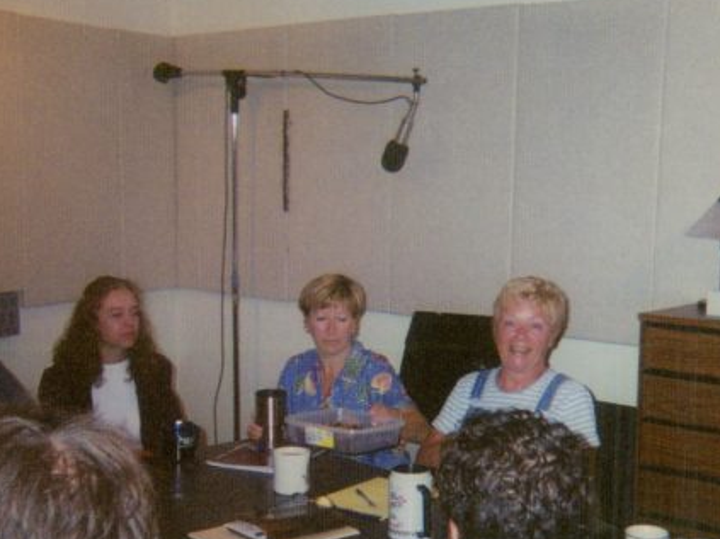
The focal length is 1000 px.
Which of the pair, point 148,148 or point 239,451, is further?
point 148,148

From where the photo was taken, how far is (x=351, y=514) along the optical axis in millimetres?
2230

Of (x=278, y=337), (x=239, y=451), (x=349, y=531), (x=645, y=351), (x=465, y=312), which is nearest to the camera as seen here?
(x=349, y=531)

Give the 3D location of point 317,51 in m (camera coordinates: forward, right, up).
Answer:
(4.80, -0.20, 1.04)

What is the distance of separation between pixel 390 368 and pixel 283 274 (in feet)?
6.01

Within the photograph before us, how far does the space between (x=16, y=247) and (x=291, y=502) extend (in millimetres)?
2853

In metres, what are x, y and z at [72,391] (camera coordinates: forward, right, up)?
(3.33, -0.95, -0.40)

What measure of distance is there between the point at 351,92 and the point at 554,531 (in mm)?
3554

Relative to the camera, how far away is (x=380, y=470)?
8.62 feet

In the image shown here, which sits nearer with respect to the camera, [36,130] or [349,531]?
[349,531]

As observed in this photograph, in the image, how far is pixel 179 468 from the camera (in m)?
2.61

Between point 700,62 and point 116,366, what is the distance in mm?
2339

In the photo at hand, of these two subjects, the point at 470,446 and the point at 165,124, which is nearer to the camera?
the point at 470,446

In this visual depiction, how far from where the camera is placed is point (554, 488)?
1.35 metres

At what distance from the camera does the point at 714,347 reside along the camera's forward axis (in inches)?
126

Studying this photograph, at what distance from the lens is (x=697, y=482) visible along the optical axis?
10.7 ft

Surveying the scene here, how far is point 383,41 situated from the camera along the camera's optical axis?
14.9 ft

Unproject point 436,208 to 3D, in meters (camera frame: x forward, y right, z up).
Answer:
(4.41, 0.34, 0.27)

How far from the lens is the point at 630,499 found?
3474 mm

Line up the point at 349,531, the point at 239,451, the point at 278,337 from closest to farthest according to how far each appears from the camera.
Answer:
the point at 349,531
the point at 239,451
the point at 278,337

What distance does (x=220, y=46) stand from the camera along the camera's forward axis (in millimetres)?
5209

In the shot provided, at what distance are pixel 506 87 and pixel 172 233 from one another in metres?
2.19

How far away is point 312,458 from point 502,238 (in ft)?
5.74
